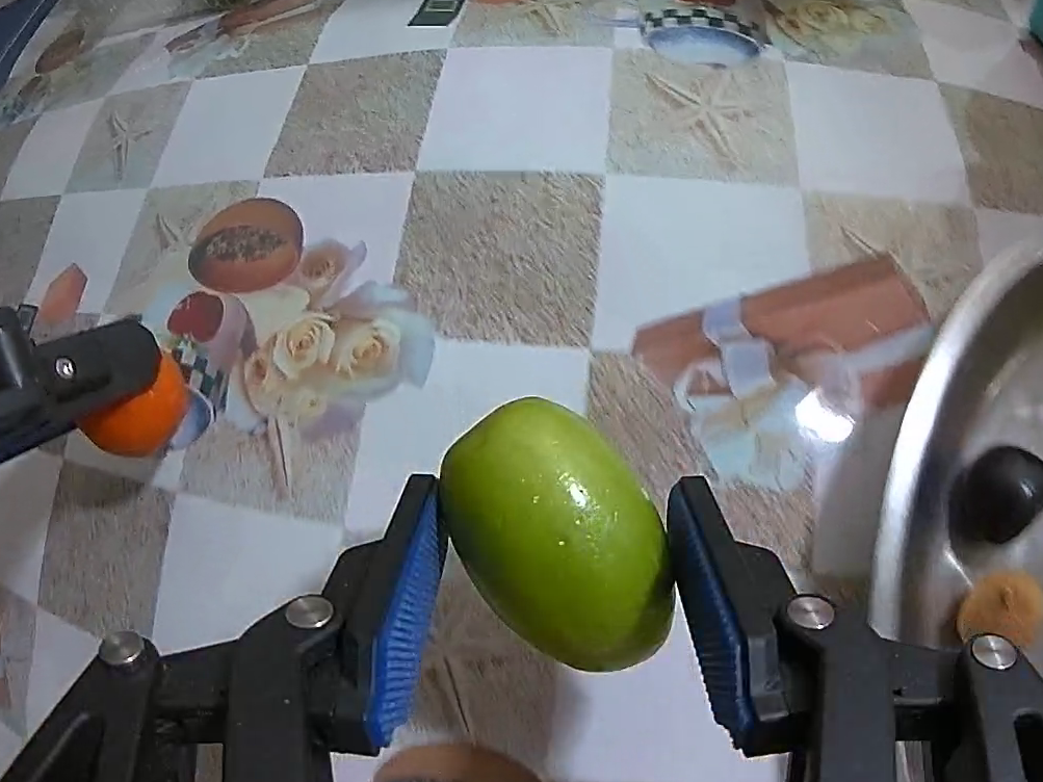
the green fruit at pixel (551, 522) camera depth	9.9 cm.
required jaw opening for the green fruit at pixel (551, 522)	3.4 cm.
